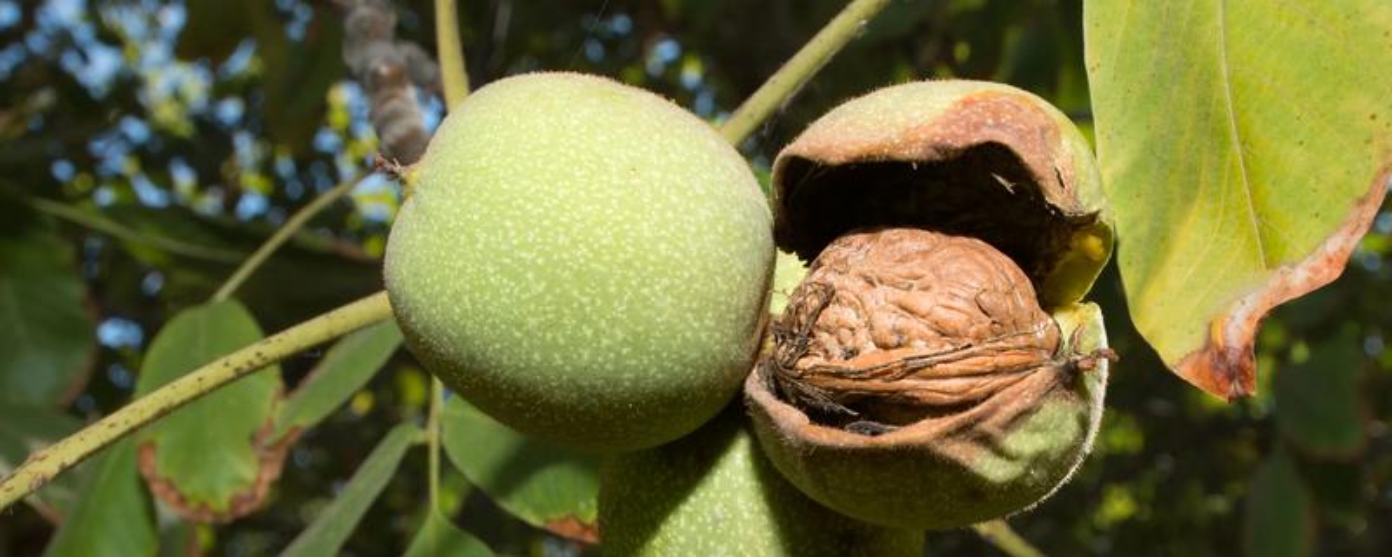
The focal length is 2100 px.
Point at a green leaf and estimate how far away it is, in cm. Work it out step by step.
Location: (214, 423)
Edges: (206, 305), (214, 519)
Span in the image = √((214 − 206)² + (519 − 305)²) = 214 px
Actual span ≈ 4.2 cm
Depth = focal length × actual span / span in the image = 2100 × 4.2 / 214 = 41.2 cm
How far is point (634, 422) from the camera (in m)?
0.305
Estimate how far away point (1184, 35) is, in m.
0.300
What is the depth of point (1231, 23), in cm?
29.8
